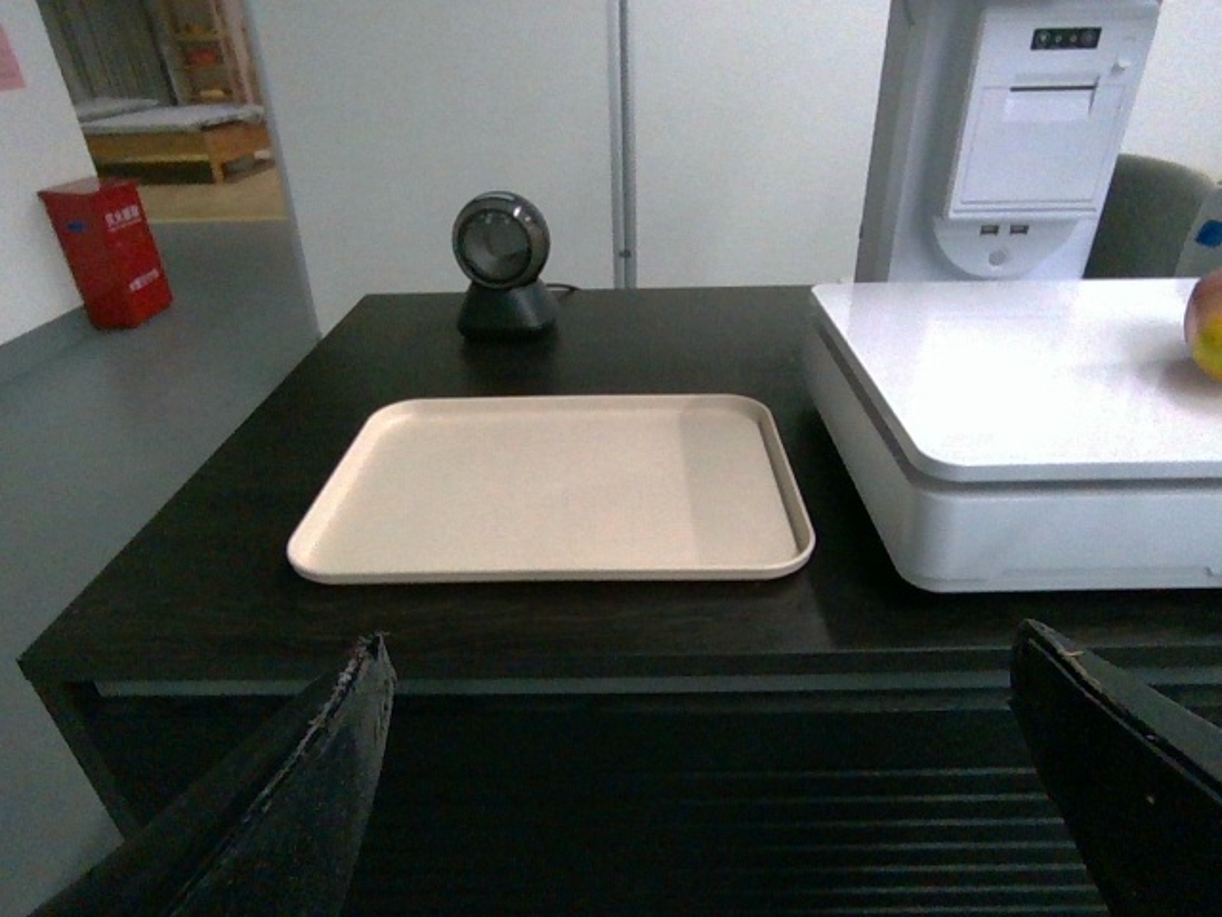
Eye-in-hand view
For a robot that picked up the beige tray at 604,486, which way would it carry it to reach the scale at 1096,497, left or right in the frame?
A: right B: left
A
The round black barcode scanner wider than 5.2 in?
A: No B: Yes
A
Compared with the scale at 1096,497, is the round black barcode scanner on the right or the left in the picture?
A: left B: right
A
If the robot picked up the scale at 1096,497 and carried it to the round black barcode scanner, would that object end up farther from the camera or closer to it than where it started?
A: closer B: farther
B
To reach the round black barcode scanner, which vertical direction in the picture must the beige tray at 604,486 travel?
A: up B: down
A
